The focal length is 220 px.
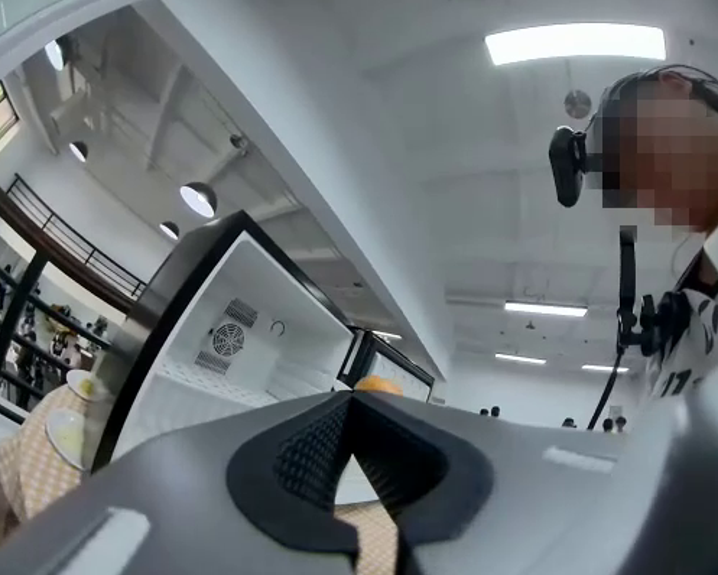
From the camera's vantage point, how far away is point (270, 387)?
0.558 meters

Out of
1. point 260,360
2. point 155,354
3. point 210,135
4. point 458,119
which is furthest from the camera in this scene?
point 210,135

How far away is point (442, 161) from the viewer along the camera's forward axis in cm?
238.4

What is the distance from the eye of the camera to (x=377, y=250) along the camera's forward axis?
2142 millimetres

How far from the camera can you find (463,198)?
2707 mm

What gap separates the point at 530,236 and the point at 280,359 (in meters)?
3.544

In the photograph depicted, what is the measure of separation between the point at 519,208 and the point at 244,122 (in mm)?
3146

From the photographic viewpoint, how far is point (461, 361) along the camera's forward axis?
5933mm

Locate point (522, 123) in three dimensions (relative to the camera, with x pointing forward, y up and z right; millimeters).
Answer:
(1624, 1692, 1694)

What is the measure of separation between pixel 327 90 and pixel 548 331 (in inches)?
226.71

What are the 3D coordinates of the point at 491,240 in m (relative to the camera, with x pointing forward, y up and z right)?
(3.045, 0.725, 2.057)

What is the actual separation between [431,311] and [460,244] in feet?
4.088

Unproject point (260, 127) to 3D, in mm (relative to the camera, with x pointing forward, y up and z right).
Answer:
(1074, 968, -590)

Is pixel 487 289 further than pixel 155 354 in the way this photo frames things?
Yes

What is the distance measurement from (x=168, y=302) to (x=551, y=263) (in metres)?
4.199

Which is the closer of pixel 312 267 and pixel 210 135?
pixel 210 135

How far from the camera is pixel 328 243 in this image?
4.485 metres

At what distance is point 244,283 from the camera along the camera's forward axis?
45.2 cm

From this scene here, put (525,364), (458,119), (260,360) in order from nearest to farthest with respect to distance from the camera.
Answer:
(260,360) → (458,119) → (525,364)

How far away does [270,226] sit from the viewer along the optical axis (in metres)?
4.614

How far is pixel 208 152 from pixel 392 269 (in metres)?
3.725

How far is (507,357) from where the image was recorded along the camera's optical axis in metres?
5.031

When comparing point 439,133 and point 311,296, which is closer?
point 311,296
